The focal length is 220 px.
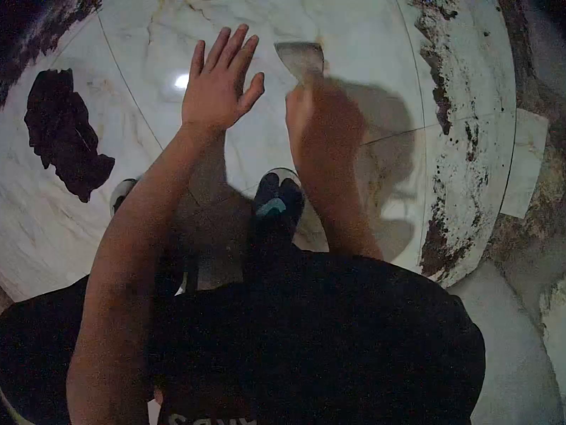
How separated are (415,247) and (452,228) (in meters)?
0.17

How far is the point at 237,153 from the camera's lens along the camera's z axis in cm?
37.0

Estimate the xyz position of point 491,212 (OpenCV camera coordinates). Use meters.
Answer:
(0.831, -0.029, 0.568)

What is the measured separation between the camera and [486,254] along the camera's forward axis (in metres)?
0.72

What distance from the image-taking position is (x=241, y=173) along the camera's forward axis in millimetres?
388

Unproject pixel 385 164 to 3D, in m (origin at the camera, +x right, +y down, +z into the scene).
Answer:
(0.211, -0.105, 0.409)

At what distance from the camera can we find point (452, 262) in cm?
68.7

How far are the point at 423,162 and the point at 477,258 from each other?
75.5 cm

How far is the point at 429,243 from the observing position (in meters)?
0.59

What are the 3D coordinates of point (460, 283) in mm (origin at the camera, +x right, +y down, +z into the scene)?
(899, 337, 784)

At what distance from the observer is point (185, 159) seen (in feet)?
1.09

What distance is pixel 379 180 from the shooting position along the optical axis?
430mm

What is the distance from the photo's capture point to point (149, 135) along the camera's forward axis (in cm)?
30.6

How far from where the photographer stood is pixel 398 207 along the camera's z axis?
1.586 feet
